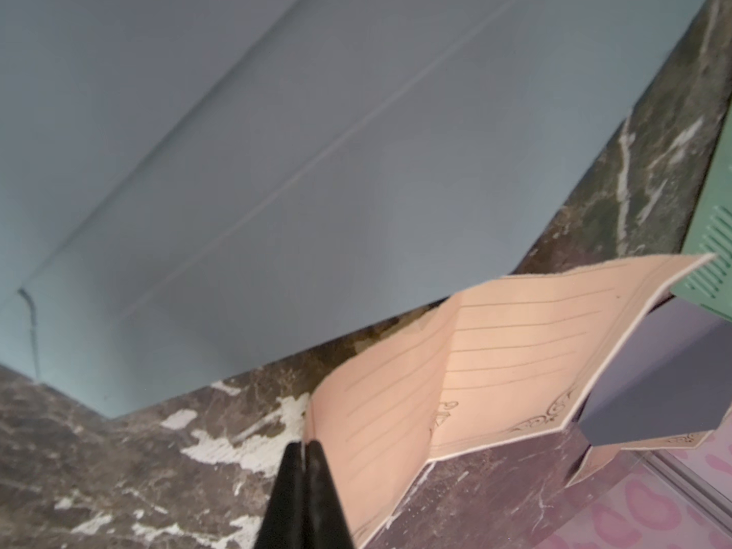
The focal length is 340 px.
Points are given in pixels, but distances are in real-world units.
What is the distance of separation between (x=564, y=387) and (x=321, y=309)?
0.17m

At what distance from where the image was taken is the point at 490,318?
15.9 cm

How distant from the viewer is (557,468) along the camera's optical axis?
0.38 meters

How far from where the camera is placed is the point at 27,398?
0.222ft

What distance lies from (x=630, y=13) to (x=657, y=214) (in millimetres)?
108

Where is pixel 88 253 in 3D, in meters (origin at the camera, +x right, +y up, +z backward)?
(-0.055, 0.004, -0.059)

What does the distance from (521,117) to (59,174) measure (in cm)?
11.5

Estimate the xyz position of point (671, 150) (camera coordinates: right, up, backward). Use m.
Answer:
(0.121, 0.047, -0.162)

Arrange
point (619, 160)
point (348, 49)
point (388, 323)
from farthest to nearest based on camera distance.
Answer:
1. point (619, 160)
2. point (388, 323)
3. point (348, 49)

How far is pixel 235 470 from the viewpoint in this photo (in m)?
0.12

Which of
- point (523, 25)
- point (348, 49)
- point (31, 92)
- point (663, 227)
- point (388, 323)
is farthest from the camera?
point (663, 227)

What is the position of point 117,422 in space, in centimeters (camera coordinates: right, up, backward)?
(-6.8, -3.8, -8.4)

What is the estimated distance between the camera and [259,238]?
0.08m

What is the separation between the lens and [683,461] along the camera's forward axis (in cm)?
70.7

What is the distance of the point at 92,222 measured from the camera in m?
0.06

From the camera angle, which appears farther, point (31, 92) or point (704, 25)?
point (704, 25)

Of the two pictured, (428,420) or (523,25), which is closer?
(523,25)

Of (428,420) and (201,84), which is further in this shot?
(428,420)

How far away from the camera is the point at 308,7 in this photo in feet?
0.20

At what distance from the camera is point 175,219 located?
66 millimetres

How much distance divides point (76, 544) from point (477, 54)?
7.07 inches

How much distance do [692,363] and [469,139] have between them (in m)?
0.37

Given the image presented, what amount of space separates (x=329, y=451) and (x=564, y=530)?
30.34 inches
